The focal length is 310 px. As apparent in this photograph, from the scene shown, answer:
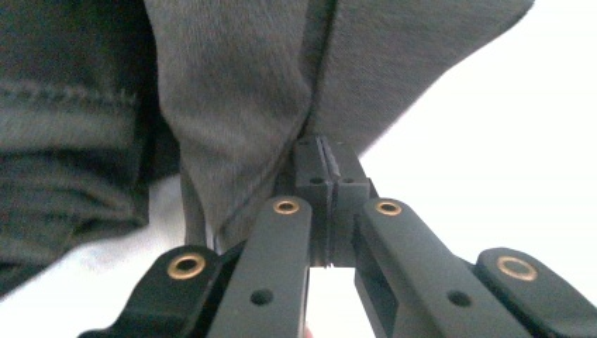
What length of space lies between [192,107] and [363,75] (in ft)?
0.225

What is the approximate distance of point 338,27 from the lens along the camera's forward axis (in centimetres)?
10.8

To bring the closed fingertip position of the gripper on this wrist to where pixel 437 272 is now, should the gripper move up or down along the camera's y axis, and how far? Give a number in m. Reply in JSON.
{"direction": "down", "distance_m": 0.023}

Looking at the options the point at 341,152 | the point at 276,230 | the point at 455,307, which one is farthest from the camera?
the point at 341,152

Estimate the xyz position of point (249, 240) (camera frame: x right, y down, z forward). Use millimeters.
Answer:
(-10, 15, 65)

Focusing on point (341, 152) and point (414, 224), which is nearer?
point (414, 224)

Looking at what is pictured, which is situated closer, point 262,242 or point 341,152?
point 262,242

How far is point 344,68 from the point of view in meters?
0.118

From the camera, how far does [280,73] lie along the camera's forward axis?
0.376ft

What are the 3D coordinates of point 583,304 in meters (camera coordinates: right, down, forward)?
(0.047, 0.022, 0.050)

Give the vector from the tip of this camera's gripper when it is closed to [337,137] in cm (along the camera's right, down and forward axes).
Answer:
(1.2, -1.0, 2.9)

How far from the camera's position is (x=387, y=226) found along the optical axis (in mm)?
68

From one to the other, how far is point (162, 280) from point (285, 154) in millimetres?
74

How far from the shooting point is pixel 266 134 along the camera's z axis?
127 millimetres

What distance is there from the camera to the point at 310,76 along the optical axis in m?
0.121

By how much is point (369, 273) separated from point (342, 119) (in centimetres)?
7.5

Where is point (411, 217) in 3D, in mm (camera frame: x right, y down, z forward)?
(26, 11, 71)

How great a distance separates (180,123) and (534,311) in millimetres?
116

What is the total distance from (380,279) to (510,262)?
0.087 ft

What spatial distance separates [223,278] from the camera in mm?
61

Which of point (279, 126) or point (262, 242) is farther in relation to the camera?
point (279, 126)

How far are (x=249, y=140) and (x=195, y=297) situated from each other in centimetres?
8.1

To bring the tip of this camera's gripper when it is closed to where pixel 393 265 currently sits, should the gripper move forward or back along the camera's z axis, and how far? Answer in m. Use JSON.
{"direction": "back", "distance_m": 0.049}

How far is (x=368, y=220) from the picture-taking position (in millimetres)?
72

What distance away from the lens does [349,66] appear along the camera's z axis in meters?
0.119

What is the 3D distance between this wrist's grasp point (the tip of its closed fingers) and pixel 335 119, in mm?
32

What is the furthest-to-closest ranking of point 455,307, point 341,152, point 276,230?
point 341,152 → point 276,230 → point 455,307
